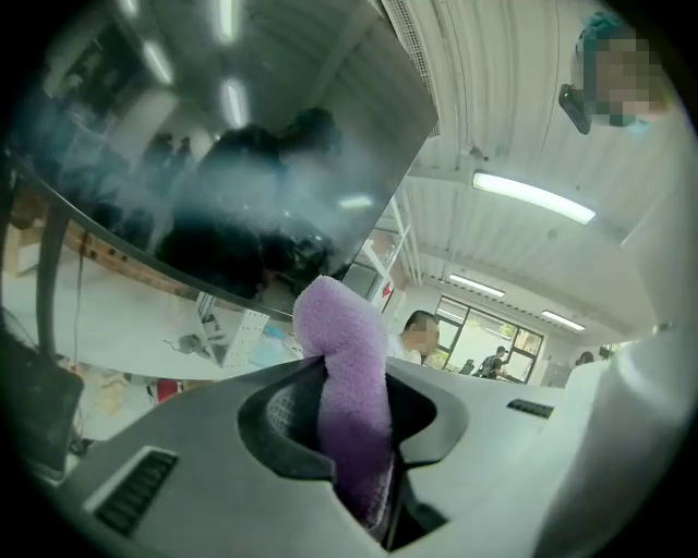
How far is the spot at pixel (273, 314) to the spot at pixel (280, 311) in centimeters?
1.4 cm.
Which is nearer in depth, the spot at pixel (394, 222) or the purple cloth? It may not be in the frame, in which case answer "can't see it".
The purple cloth.
